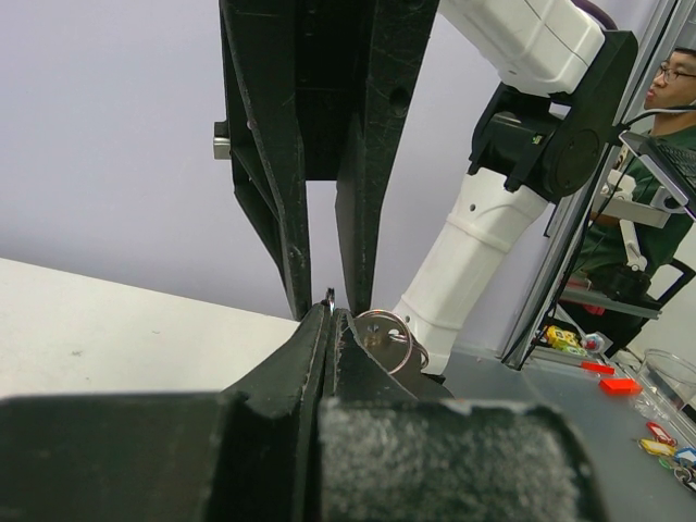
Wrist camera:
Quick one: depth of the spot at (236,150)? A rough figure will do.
19 cm
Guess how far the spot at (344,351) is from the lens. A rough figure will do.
10 cm
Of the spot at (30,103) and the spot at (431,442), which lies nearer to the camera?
The spot at (431,442)
